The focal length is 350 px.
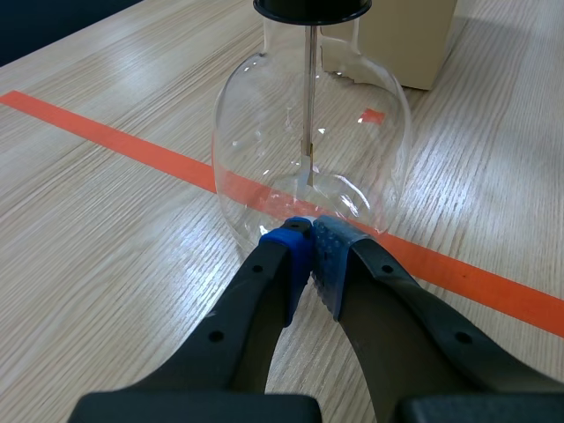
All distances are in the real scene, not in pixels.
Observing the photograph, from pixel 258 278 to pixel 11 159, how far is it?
0.263m

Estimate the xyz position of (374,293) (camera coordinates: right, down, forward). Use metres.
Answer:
(0.027, 0.022, 0.101)

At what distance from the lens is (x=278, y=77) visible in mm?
122

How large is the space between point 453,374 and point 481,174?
185mm

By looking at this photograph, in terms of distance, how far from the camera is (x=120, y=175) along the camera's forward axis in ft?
0.786

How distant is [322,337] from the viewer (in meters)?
0.159

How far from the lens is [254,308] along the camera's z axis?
0.087 metres

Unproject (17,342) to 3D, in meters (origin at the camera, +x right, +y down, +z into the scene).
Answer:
(-0.129, 0.060, 0.166)

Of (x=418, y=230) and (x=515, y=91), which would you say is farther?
(x=515, y=91)

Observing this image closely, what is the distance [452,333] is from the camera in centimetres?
7.8

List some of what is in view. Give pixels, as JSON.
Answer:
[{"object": "flask", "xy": [308, 149]}]

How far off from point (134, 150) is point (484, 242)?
0.788 feet

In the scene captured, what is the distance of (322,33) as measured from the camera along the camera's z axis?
0.367 feet

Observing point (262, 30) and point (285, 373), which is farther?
point (262, 30)

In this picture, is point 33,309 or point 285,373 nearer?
point 285,373

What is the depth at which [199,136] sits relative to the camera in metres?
0.265

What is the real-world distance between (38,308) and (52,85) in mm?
257

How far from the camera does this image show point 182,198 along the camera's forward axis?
0.222 meters
